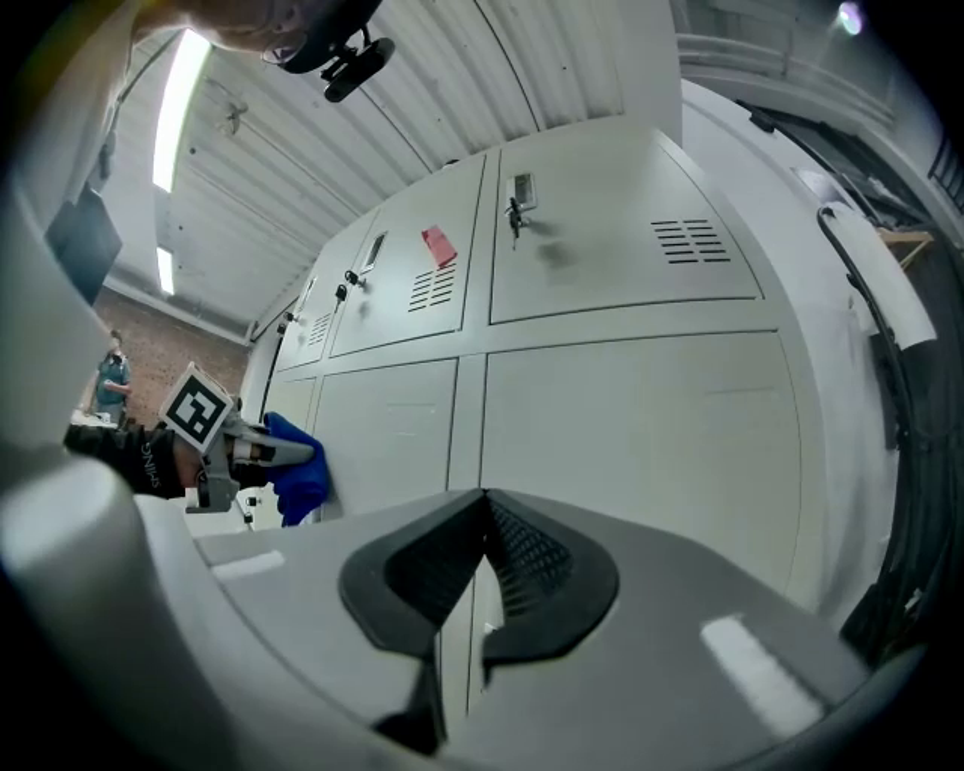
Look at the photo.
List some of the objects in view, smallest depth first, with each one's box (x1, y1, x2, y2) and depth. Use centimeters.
1. small key: [505, 197, 526, 251], 20.9 cm
2. white metal locker: [313, 360, 456, 520], 23.7 cm
3. red paper tag: [422, 226, 458, 268], 28.2 cm
4. white metal locker: [331, 157, 485, 355], 29.0 cm
5. white metal locker: [276, 209, 378, 372], 40.6 cm

